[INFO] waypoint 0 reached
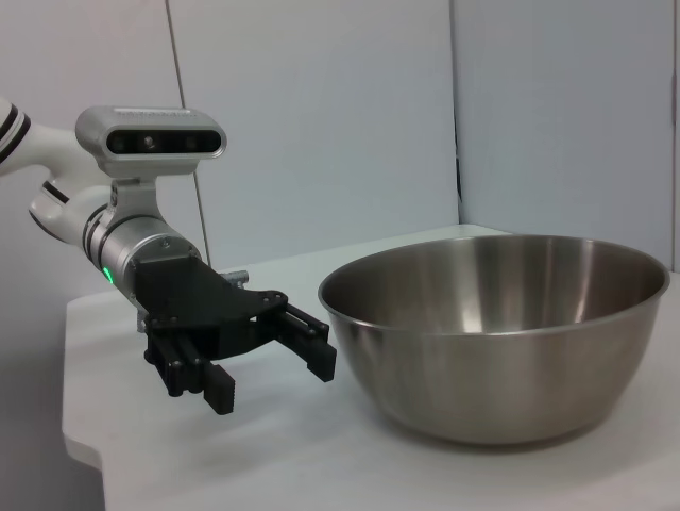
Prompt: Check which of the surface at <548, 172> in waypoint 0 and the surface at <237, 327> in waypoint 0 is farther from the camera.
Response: The surface at <548, 172> in waypoint 0.

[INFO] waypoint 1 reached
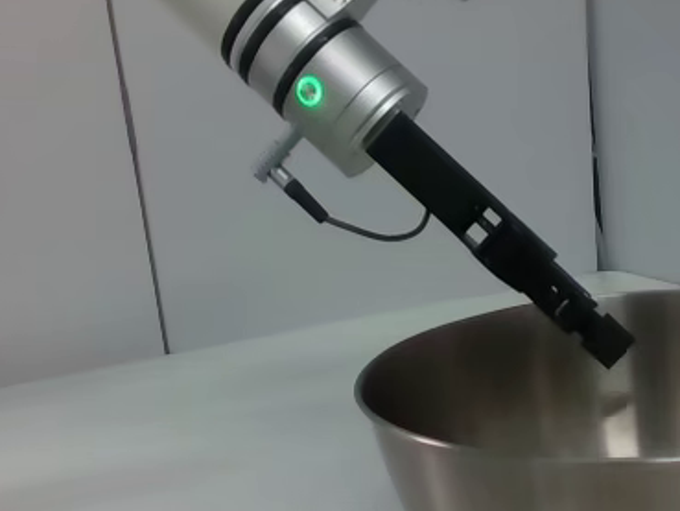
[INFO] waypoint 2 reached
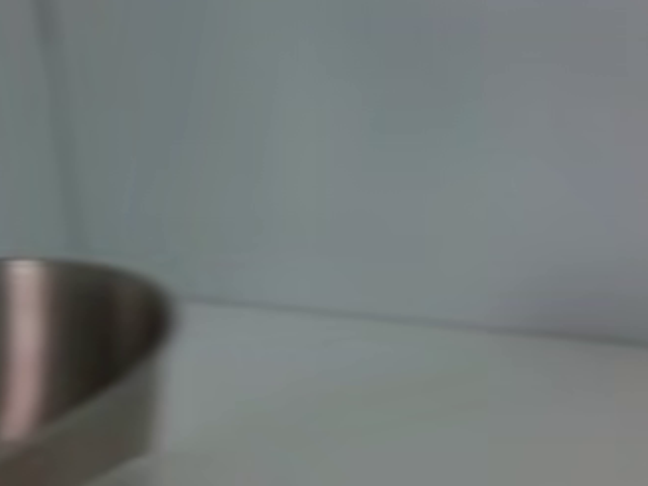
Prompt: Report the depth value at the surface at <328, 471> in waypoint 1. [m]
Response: 0.594 meters.

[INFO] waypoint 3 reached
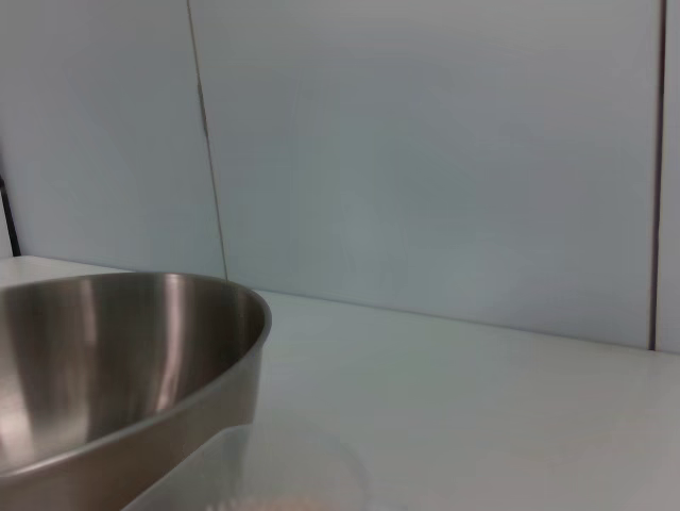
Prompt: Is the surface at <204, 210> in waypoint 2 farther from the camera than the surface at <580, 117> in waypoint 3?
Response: Yes.

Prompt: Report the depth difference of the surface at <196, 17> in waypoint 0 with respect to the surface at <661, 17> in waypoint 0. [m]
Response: 0.184 meters.

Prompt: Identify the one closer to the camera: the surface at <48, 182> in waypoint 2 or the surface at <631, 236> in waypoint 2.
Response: The surface at <631, 236> in waypoint 2.

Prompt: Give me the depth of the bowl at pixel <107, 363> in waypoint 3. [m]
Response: 0.393 meters.

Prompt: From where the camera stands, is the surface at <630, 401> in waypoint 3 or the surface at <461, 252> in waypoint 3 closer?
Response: The surface at <630, 401> in waypoint 3.

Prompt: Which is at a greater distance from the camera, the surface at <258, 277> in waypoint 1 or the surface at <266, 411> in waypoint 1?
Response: The surface at <258, 277> in waypoint 1.

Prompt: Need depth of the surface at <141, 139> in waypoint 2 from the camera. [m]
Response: 0.671 meters.

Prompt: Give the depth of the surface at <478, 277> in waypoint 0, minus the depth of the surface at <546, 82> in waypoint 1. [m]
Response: -0.455 meters.

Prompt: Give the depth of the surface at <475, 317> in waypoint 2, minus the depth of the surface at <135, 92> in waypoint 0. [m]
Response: -0.212 meters.

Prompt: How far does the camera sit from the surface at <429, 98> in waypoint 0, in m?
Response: 0.977 meters.

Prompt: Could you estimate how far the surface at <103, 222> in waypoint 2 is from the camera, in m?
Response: 0.704 meters.

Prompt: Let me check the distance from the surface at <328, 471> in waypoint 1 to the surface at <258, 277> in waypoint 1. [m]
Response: 0.341 meters.

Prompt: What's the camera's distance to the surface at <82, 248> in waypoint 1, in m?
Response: 0.865 meters.

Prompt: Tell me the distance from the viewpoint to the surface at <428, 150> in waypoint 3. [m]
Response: 0.506 meters.

